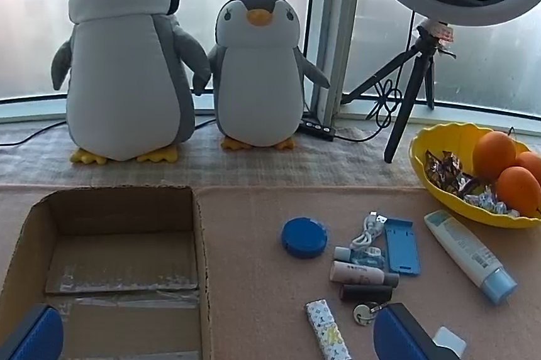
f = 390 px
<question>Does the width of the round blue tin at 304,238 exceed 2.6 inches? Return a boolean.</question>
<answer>False</answer>
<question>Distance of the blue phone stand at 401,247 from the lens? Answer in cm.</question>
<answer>About 40.0 centimetres.</answer>
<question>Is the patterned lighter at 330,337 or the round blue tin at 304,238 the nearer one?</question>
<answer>The patterned lighter.</answer>
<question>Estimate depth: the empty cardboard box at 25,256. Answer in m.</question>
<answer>About 0.330 metres.</answer>
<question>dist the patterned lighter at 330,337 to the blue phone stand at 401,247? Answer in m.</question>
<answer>About 0.152 metres.</answer>
